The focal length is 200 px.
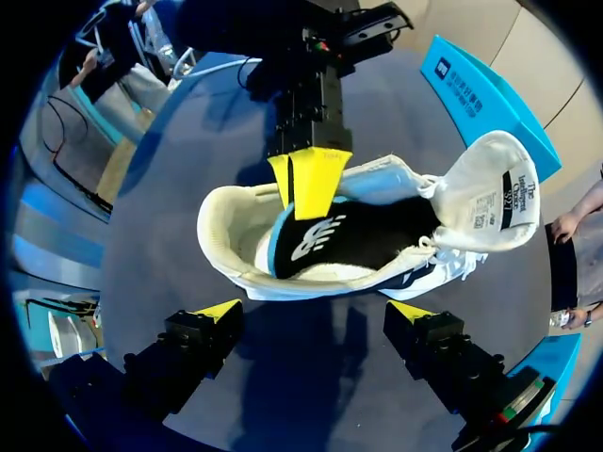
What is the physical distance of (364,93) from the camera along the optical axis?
0.968 ft

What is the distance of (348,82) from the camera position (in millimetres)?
305

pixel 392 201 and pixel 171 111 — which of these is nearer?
pixel 392 201

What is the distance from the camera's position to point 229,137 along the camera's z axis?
9.69 inches

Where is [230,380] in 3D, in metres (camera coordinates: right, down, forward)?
(-0.092, 0.163, 0.156)

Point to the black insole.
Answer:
(330, 240)

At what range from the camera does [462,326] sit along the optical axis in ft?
0.20

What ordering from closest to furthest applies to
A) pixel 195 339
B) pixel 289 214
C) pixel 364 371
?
1. pixel 195 339
2. pixel 289 214
3. pixel 364 371

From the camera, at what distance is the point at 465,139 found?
10.84 inches

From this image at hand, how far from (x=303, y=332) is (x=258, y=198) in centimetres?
13.9

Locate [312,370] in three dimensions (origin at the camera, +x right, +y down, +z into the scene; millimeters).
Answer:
(-2, 143, 168)

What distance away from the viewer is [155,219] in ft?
0.67

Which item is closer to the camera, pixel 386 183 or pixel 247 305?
pixel 386 183

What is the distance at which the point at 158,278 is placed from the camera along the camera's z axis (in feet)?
0.60

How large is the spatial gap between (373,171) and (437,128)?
305 millimetres

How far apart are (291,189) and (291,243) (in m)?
0.04

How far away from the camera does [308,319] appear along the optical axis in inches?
7.26

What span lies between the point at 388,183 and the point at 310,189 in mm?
57
